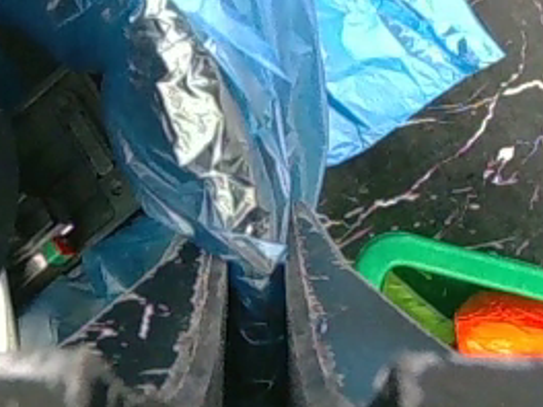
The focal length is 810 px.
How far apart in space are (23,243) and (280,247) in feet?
0.39

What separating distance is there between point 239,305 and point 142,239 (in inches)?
3.98

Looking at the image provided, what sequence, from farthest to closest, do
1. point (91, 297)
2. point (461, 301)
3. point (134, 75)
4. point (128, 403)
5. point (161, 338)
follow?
point (461, 301) > point (91, 297) > point (134, 75) > point (161, 338) > point (128, 403)

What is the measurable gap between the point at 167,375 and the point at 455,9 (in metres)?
0.32

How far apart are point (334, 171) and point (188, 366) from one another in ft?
1.00

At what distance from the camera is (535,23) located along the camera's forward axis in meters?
0.37

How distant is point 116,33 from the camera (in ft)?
0.37

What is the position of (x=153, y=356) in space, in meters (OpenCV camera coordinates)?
(-0.012, 0.015, 0.081)

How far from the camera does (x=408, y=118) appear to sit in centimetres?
37.8

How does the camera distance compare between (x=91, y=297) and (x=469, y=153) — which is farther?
(x=469, y=153)

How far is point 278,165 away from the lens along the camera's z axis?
113 millimetres

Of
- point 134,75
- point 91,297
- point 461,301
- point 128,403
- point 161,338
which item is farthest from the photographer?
point 461,301

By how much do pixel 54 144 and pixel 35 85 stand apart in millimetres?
18

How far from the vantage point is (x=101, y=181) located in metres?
0.22

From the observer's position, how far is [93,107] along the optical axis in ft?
0.73

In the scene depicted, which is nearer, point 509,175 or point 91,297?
point 91,297

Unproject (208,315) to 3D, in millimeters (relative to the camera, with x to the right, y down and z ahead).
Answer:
(-7, 13, 94)

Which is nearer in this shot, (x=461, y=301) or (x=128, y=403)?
(x=128, y=403)

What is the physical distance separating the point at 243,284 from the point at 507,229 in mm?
292

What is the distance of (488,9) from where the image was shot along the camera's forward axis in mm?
371

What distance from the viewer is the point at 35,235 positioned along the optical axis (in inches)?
8.47

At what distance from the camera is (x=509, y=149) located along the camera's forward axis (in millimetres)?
378

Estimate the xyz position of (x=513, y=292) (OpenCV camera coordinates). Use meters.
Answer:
(0.096, 0.035, 0.325)
